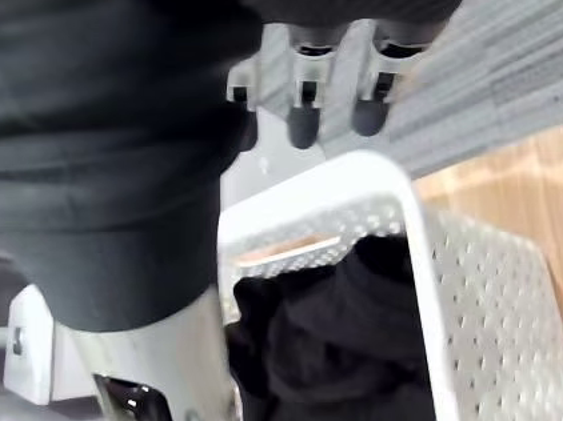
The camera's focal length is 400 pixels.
Can you tell me whether the spot at (388,85) or the spot at (356,300) is closer to the camera?

The spot at (388,85) is closer.

Can you tell me whether the spot at (528,271) or the spot at (488,360) is closer to the camera?

The spot at (488,360) is closer.

Can you tell me whether the spot at (491,323) or the spot at (411,405) is closer to the camera?

The spot at (491,323) is closer.

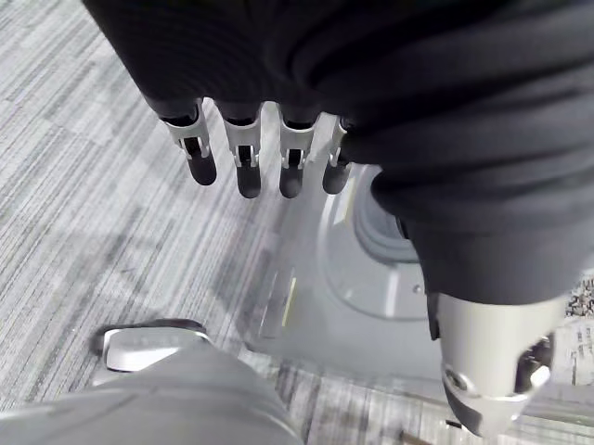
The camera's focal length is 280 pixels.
Can you tell me whether the spot at (232,54) or the spot at (290,289) is closer to the camera?

The spot at (232,54) is closer.

Can you tell me whether the spot at (243,68) or the spot at (39,256) is closer to the camera?

The spot at (243,68) is closer.

Can you tell me whether the spot at (200,258) or the spot at (186,108) is closer to the camera?

The spot at (186,108) is closer.

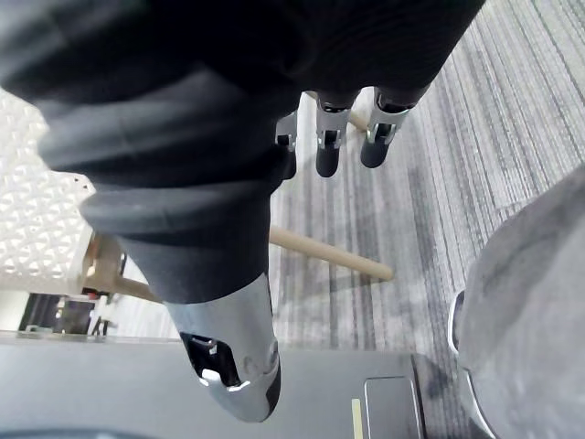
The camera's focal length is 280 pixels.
Can you tell me whether the spot at (391,103) or the spot at (520,171) is closer to the camera?

The spot at (391,103) is closer.

Can you tell me whether the spot at (132,31) or the spot at (518,158) is closer to the camera?

The spot at (132,31) is closer.

